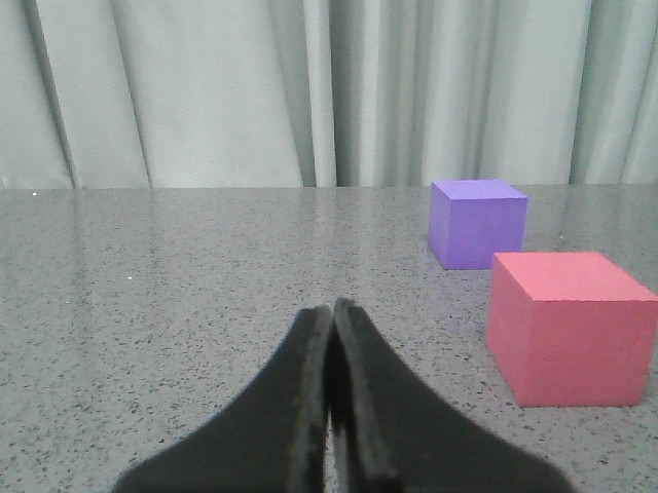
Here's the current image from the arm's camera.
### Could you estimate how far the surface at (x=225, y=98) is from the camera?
0.623 metres

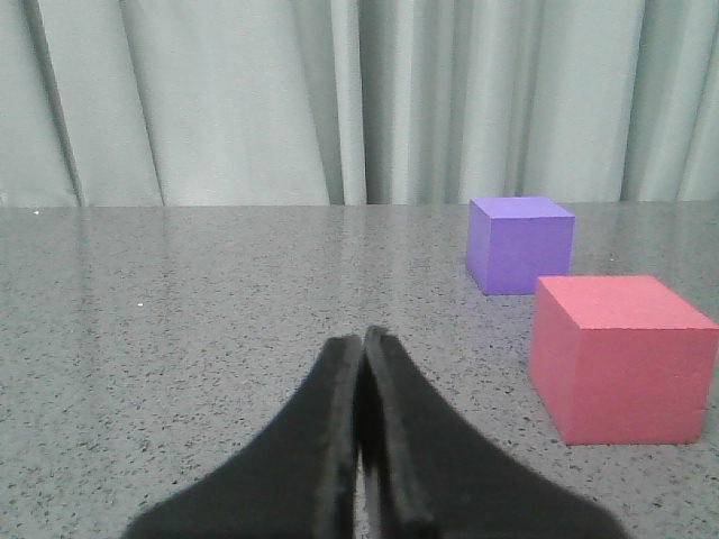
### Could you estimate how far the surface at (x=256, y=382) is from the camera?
0.300 metres

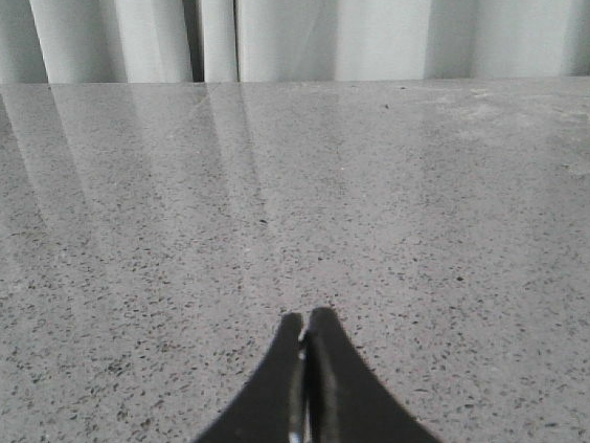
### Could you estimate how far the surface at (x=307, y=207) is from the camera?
0.342 metres

